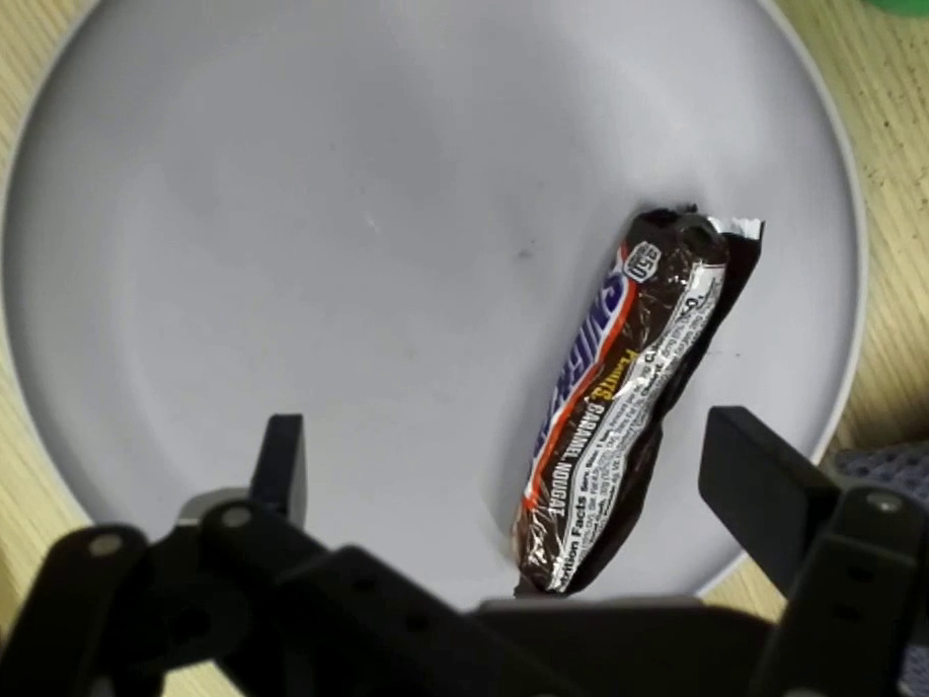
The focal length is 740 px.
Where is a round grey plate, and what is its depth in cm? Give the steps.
Location: (317, 254)
Endpoints: (4, 303), (863, 303)
Apparent size = 863 - 4 = 859 px
Actual size ≈ 26.6 cm
Depth = focal length × actual size / apparent size = 740 × 26.6 / 859 = 22.9 cm
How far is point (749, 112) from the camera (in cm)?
20.8
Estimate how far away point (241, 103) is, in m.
0.224
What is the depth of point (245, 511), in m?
0.113
